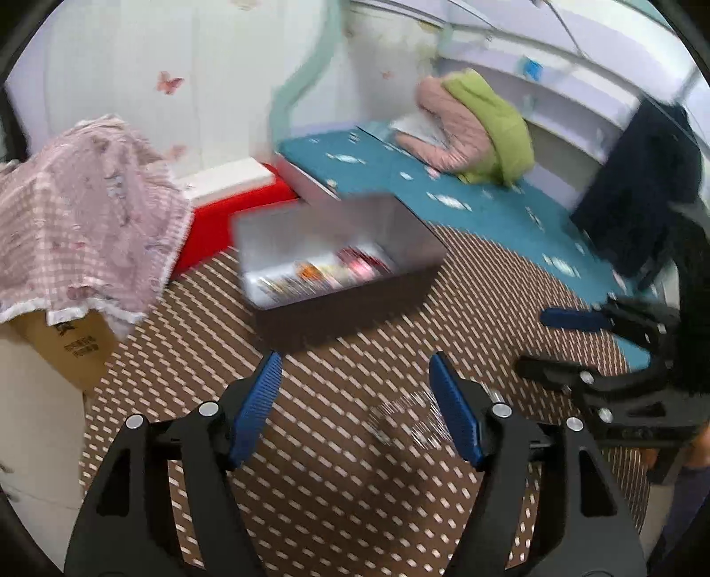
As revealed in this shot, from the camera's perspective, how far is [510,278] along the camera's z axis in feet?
0.906

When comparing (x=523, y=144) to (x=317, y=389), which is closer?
(x=317, y=389)

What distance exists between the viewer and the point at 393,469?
0.465ft

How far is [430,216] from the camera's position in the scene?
0.880 metres

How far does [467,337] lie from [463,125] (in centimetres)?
117.9

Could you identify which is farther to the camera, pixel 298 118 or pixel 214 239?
pixel 298 118

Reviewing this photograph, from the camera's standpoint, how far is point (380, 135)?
1.395m

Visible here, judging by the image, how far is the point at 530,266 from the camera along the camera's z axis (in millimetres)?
297

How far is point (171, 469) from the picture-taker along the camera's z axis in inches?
4.63

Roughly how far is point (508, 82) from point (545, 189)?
693mm

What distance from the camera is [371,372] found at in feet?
0.623

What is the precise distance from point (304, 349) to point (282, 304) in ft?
0.177

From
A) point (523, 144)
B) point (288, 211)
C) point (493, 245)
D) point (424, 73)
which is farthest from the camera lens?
point (424, 73)

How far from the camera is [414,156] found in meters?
1.263

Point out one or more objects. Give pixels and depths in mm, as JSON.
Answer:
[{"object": "slatted mat", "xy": [337, 488], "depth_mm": 130}]

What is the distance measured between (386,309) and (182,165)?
1.336 m

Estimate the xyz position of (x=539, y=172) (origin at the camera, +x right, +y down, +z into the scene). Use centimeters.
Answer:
(109.6, -67.2, 124.1)

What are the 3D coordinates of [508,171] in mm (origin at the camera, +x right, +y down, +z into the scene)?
(733, -548, 1072)
